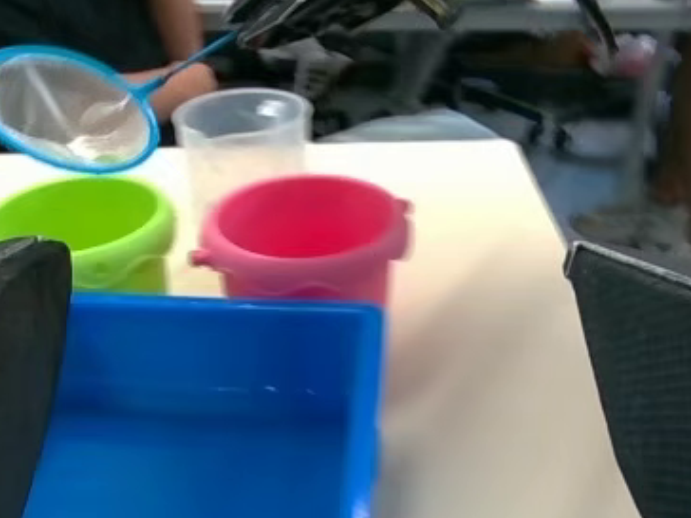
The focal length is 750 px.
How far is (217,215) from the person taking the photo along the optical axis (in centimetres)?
36.7

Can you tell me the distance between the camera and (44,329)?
0.267 feet

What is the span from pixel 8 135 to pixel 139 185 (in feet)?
0.21

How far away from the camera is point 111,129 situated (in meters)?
0.36

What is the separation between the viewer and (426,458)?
1.162 ft

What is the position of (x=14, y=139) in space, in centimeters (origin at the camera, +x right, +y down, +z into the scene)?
(-15.3, -5.5, 33.2)

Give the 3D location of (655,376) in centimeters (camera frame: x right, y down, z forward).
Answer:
(3.3, 1.3, 8.0)

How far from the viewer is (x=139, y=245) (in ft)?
1.17

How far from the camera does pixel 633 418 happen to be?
85 mm

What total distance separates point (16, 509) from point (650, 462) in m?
0.07

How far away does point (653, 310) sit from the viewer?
81mm

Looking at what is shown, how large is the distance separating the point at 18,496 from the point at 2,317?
0.74 inches

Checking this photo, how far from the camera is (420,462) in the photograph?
0.35 metres

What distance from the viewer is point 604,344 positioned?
0.301ft

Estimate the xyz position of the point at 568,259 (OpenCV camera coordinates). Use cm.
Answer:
(3.1, 0.0, 10.6)
